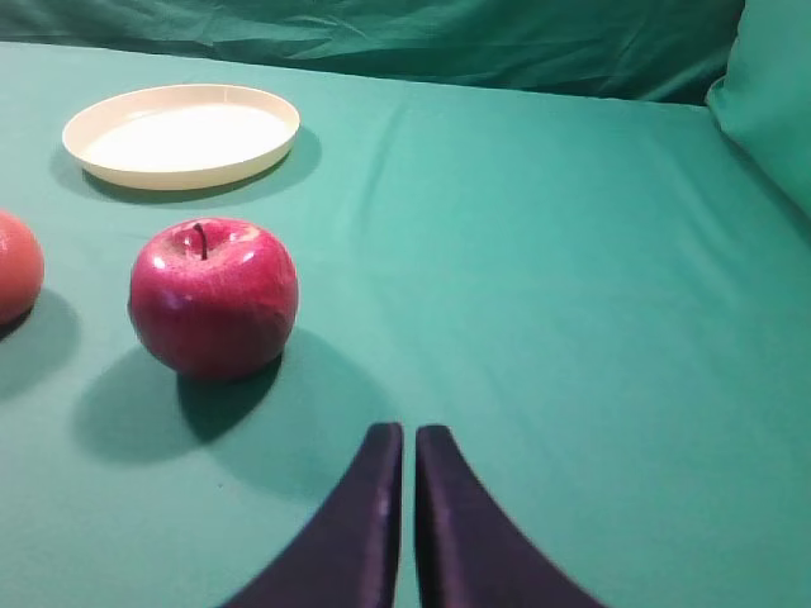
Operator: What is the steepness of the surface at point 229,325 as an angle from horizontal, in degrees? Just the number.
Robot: 74
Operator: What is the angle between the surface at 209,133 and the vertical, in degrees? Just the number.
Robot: 89
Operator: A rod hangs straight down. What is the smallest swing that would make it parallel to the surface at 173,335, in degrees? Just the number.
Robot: 10
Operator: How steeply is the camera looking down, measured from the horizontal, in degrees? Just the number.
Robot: 38
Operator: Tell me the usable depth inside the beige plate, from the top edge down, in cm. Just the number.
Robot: 2.1
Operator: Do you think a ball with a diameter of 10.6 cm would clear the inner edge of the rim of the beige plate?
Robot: yes
